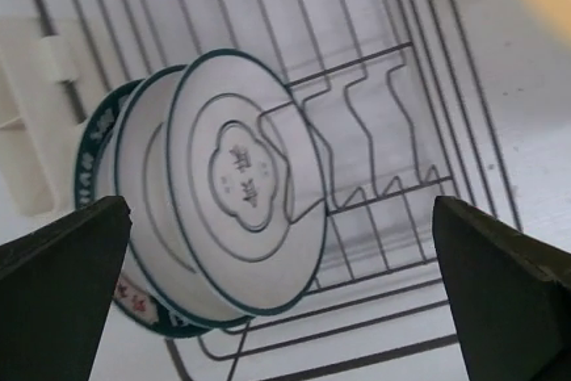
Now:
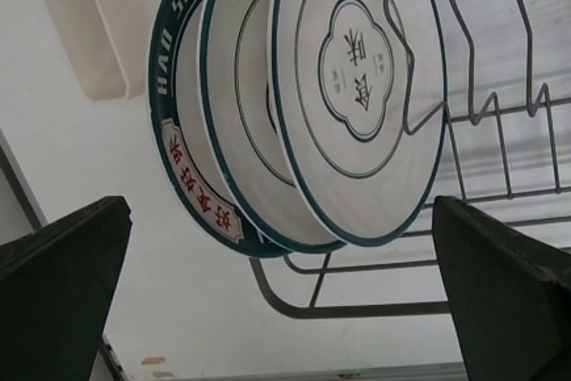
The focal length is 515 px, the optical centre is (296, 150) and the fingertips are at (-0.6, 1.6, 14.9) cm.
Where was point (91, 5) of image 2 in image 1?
[26, 141]
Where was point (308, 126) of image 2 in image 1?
[204, 221]
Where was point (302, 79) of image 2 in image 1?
[195, 184]
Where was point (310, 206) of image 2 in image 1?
[214, 289]
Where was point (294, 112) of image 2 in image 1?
[190, 210]
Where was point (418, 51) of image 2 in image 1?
[294, 159]
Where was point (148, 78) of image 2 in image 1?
[74, 192]
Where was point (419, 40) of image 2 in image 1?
[297, 150]
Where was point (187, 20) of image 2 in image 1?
[104, 146]
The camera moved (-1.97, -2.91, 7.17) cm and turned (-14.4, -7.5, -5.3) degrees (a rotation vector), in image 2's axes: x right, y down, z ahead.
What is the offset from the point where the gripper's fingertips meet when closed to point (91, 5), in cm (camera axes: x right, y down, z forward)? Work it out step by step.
Match in image 1: (26, 141)
Lens distortion: small, but the point shifts too little to triangulate reliably
Depth by eye ≈ 26.3 cm
Right of the camera = (x − centre x) × depth / focal length = (91 − 296) × 26.3 / 515 = -10.5 cm
Down from the camera = (y − centre y) × depth / focal length = (5 − 150) × 26.3 / 515 = -7.4 cm
Offset = (right, down, depth) − fingertips = (-10.5, -7.4, 26.3) − (-0.6, 1.6, 14.9) = (-9.9, -9.0, 11.4) cm
Between the fingers? no
